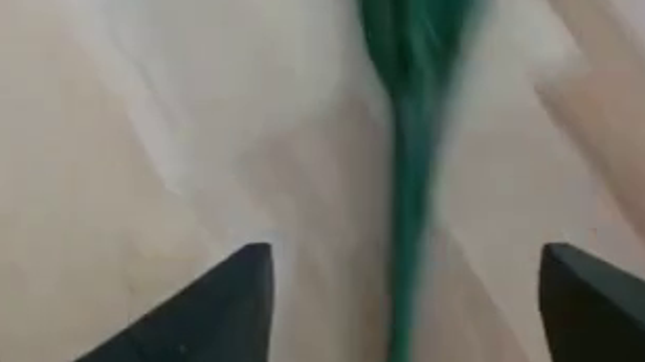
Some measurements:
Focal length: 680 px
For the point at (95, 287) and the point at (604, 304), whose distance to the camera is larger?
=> The point at (95, 287)
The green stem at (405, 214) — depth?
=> 0.133 m
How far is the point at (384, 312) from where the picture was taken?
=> 0.131 m
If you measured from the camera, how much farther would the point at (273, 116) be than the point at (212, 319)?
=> 0.061 m
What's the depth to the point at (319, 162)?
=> 0.137 m
